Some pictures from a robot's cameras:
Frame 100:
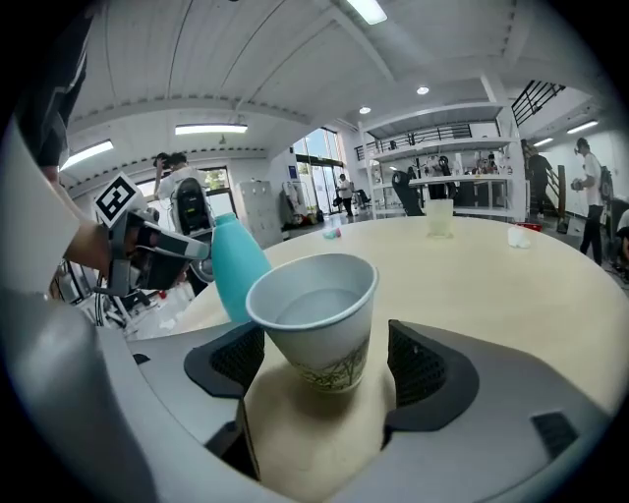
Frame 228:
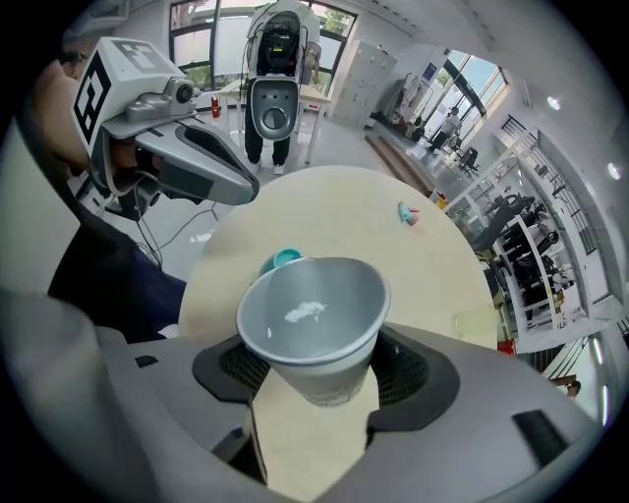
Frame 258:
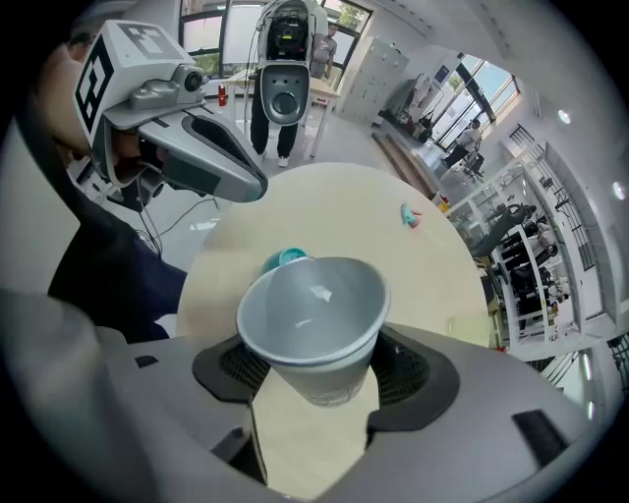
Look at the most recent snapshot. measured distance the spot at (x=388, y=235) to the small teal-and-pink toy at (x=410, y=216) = 5 inches
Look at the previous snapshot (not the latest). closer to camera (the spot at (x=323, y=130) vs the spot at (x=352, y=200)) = the spot at (x=352, y=200)
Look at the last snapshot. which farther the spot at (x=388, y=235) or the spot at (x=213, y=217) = the spot at (x=213, y=217)
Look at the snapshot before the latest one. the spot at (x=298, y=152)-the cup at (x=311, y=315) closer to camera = the cup at (x=311, y=315)
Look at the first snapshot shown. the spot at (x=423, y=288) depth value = 7 inches
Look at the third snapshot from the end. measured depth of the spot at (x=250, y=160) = 140 inches
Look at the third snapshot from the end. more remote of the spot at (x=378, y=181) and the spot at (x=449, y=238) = the spot at (x=378, y=181)
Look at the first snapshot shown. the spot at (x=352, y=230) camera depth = 24 inches
